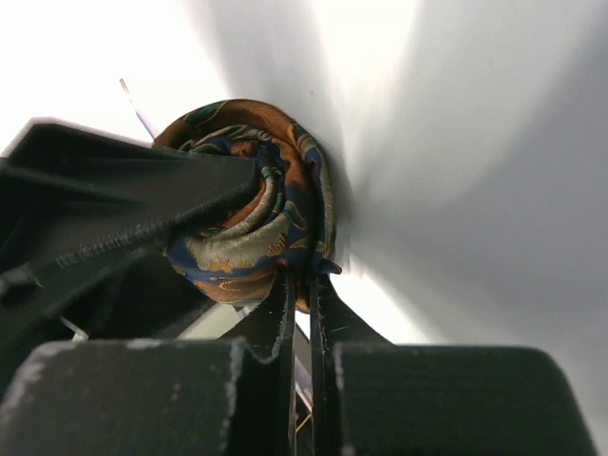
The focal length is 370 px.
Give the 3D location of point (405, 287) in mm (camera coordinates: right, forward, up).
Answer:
(32, 122, -19)

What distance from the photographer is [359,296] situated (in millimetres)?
165

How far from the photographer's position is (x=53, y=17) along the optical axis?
604 mm

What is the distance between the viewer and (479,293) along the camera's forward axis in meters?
0.089

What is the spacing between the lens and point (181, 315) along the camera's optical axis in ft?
0.531

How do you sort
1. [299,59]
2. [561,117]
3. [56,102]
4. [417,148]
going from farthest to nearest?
[56,102] → [299,59] → [417,148] → [561,117]

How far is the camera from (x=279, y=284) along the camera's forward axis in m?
0.120

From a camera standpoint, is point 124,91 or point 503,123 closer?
point 503,123

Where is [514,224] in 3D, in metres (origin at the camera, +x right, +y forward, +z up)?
(0.039, 0.070, 0.001)

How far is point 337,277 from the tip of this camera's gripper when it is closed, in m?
0.036

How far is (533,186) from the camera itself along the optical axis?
0.203ft

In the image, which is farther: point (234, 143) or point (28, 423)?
point (234, 143)

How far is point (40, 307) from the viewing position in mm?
110

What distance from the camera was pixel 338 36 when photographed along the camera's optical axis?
8.7cm

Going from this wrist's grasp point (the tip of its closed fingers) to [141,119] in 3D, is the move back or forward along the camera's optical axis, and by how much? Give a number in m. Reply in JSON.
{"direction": "forward", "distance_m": 0.609}

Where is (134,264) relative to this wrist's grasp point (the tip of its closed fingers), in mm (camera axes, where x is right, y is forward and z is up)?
(-83, 30, 0)

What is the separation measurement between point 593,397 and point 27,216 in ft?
0.544

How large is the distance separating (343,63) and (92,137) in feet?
0.318

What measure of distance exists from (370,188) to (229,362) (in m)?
0.084

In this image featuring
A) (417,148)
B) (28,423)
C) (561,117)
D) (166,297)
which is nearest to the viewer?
(28,423)

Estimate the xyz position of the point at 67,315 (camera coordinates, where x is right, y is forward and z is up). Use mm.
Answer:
(-102, 157, -36)

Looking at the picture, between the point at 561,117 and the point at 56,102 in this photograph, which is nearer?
the point at 561,117

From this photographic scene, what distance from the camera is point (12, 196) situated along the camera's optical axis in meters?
0.120

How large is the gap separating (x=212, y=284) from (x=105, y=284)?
74 millimetres

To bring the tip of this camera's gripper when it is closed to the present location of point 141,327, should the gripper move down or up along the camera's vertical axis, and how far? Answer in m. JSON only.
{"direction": "down", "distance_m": 0.025}

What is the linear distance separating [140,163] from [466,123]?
0.381 ft

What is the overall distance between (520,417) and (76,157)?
0.515 feet
